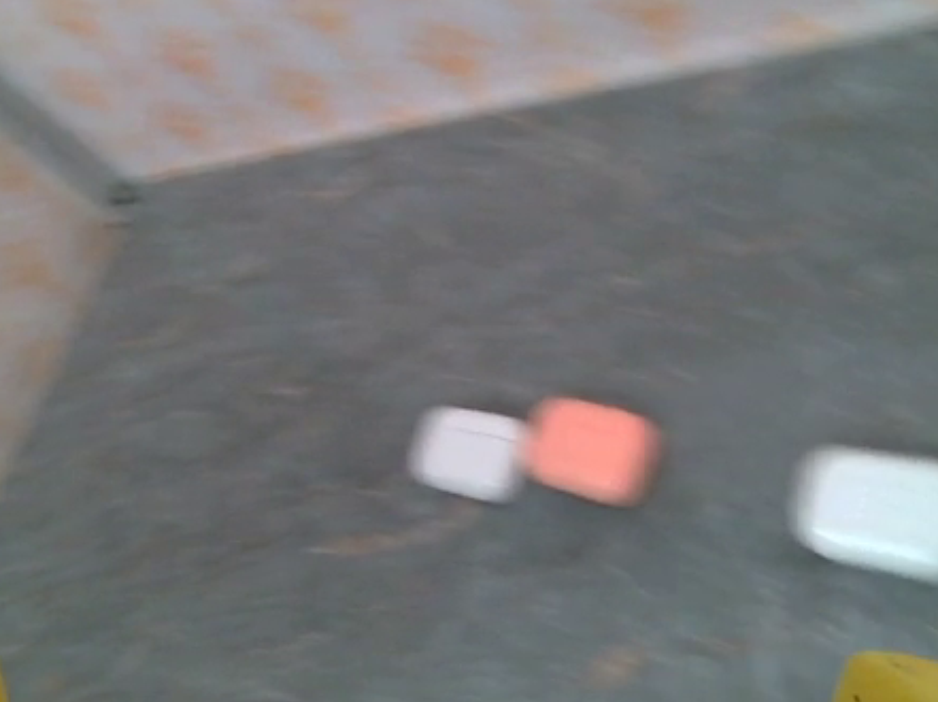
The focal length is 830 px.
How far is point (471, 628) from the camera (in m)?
0.397
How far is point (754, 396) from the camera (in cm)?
37.6
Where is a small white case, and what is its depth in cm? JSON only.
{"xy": [905, 515], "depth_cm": 30.4}
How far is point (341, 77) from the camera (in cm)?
62.1
